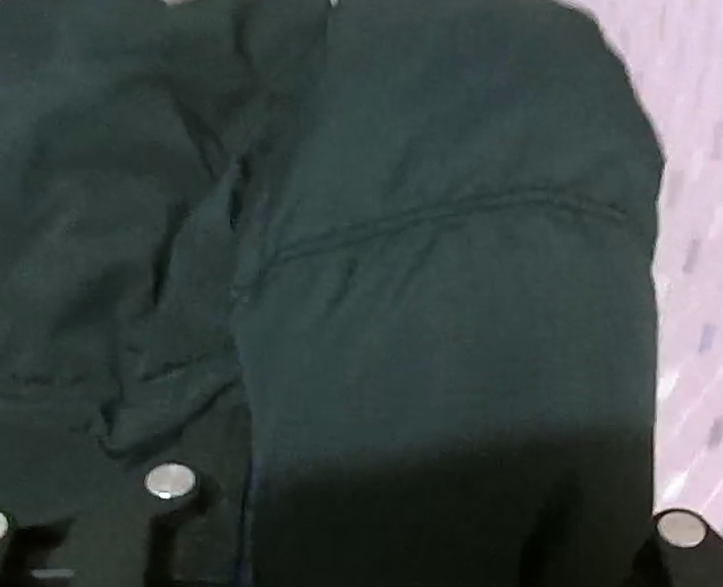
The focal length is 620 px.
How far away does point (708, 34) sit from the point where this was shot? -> 505 mm
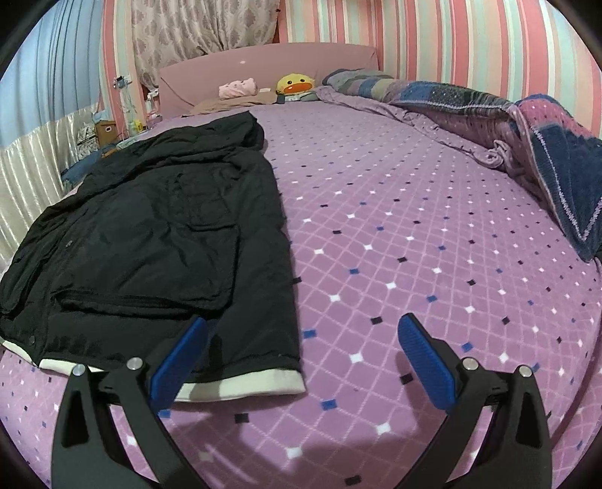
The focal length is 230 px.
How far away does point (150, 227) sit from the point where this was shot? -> 193 mm
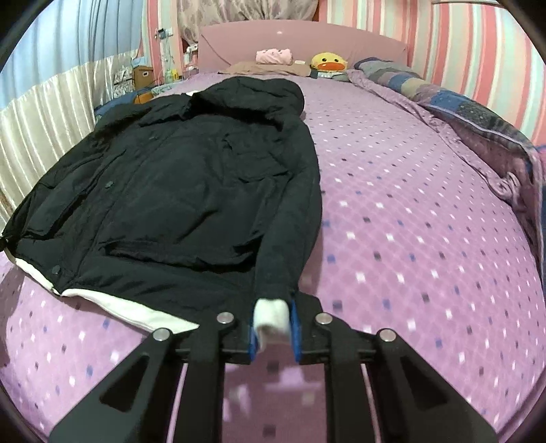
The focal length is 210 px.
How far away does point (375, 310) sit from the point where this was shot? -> 196 mm
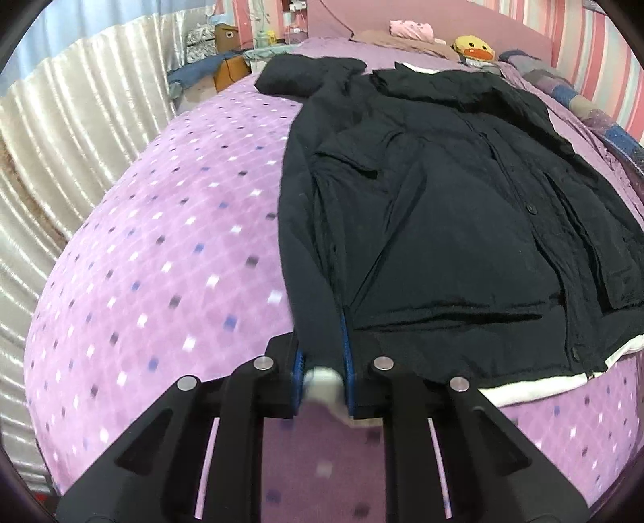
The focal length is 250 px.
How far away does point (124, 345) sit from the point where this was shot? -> 171 mm
